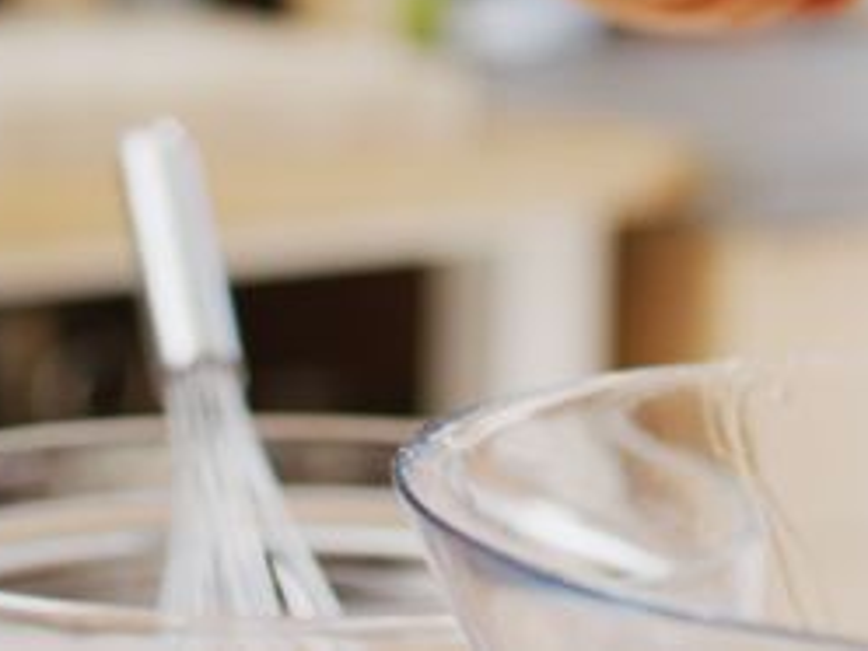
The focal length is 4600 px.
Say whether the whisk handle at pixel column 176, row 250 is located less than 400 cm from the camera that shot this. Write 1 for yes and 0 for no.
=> 1
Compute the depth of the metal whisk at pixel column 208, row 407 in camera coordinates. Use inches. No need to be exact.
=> About 67 in.
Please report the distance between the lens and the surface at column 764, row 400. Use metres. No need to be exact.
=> About 1.70 m.
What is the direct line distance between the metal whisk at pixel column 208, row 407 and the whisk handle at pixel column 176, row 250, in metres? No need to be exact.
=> About 0.06 m.
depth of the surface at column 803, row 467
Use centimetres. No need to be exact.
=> About 172 cm.
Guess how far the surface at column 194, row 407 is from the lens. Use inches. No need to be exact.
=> About 67 in.
